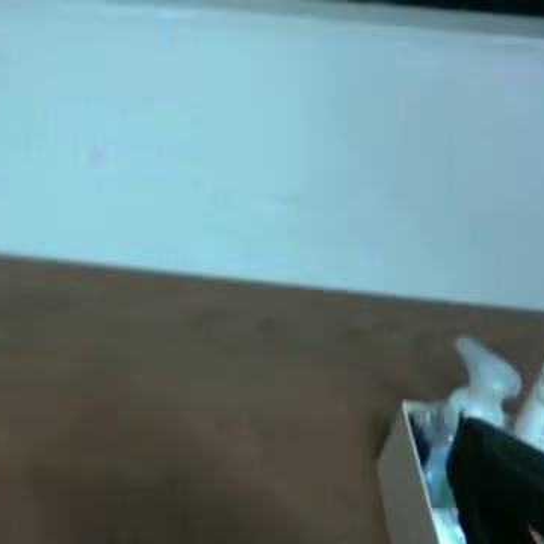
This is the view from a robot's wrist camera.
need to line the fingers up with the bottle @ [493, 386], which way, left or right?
right
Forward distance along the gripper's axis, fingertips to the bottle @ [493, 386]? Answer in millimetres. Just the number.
223
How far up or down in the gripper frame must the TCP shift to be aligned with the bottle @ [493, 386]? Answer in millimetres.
166 down
